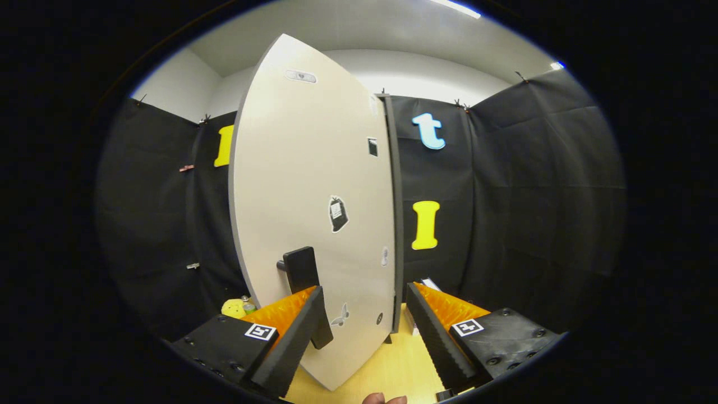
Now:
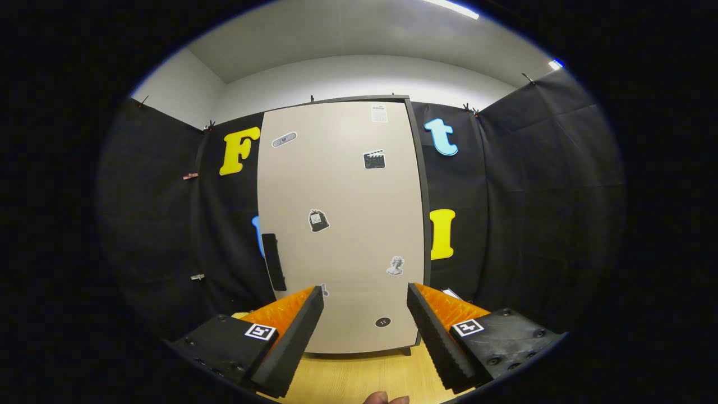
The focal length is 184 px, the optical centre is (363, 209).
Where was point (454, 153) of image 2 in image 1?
[441, 147]
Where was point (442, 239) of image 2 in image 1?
[425, 230]
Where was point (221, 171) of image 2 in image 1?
[215, 163]
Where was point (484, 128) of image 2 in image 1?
[474, 124]
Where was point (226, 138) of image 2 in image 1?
[221, 131]
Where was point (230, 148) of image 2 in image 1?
[225, 141]
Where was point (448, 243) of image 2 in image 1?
[432, 234]
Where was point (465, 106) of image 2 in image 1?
[456, 102]
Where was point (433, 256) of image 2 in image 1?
[415, 246]
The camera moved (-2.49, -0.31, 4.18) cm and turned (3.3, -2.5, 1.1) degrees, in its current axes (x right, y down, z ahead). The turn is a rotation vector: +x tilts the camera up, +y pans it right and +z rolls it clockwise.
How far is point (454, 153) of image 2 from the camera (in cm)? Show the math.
In image 1: (441, 147)
Lens distortion: too large to triangulate
Depth by eye ≈ 88.7 cm
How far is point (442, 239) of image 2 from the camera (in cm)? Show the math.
In image 1: (425, 230)
Lens distortion: too large to triangulate
Depth by eye ≈ 89.3 cm
